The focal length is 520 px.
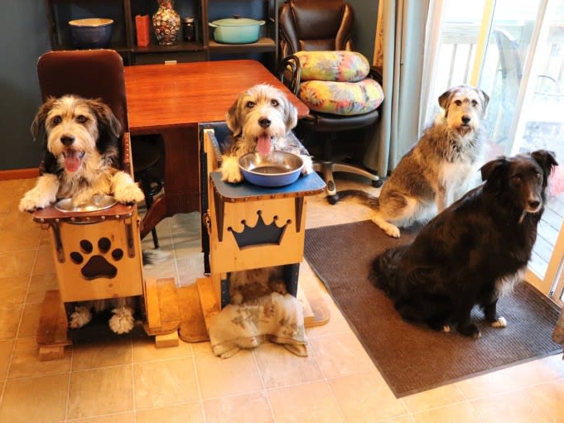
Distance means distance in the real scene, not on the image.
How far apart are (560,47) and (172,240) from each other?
242 centimetres

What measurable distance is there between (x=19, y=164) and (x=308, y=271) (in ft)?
7.79

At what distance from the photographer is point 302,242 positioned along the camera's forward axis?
2.23m

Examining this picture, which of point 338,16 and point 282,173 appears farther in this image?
point 338,16

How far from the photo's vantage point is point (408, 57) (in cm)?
353

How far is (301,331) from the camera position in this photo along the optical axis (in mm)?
2351

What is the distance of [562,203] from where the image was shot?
9.80 feet

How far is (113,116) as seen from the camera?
7.12 ft

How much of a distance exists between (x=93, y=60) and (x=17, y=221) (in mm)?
1467

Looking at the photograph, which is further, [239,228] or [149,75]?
[149,75]

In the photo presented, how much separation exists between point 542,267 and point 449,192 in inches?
25.8

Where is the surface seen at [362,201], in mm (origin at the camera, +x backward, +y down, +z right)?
(-3537, -67, 541)

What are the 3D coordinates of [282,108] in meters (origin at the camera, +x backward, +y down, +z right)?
(-2.19, -0.43, 0.00)

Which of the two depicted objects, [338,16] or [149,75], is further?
[338,16]

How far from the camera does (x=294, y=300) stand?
93.9 inches

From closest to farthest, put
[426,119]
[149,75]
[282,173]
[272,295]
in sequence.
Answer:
1. [282,173]
2. [272,295]
3. [149,75]
4. [426,119]

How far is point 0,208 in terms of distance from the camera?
343 cm

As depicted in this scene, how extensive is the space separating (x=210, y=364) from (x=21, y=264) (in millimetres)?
1321

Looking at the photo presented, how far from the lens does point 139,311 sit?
2365 mm

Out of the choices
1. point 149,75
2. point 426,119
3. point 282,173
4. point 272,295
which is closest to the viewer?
point 282,173

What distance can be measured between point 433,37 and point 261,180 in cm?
223

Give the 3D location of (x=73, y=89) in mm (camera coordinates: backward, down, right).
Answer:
(-2323, -542, -928)

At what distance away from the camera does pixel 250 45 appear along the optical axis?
147 inches
